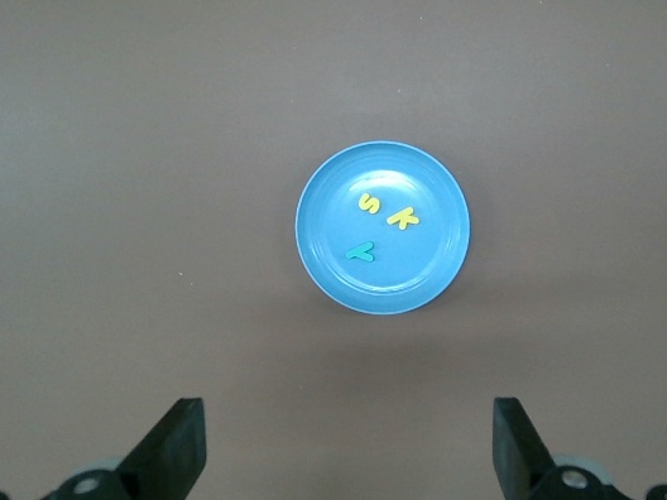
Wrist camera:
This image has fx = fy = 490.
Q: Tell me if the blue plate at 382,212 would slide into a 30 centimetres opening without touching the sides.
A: Yes
